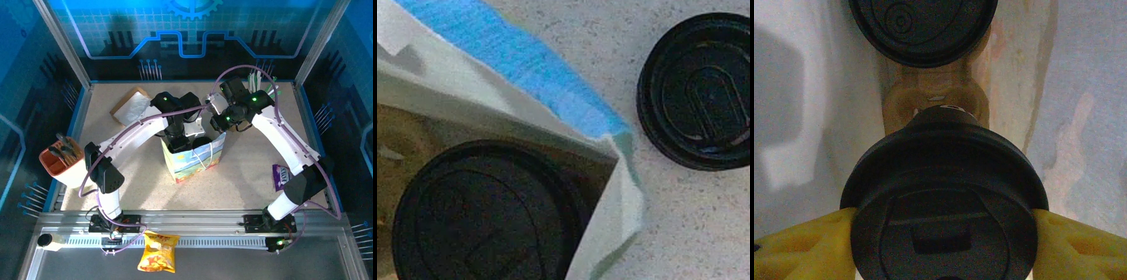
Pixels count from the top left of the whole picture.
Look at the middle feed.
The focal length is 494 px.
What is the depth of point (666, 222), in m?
0.317
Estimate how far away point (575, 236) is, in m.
0.203
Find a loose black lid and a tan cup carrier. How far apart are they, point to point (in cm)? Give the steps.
Loose black lid: at (720, 91), depth ≈ 29.4 cm
Tan cup carrier: at (377, 147), depth ≈ 29.5 cm
Gap across the image ≈ 20.8 cm
Depth gap = 29.5 − 29.4 = 0.1 cm
Straight-line distance = √(gap across the image² + depth gap²) = √(20.8² + 0.1²) = 20.8 cm
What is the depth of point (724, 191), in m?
0.313
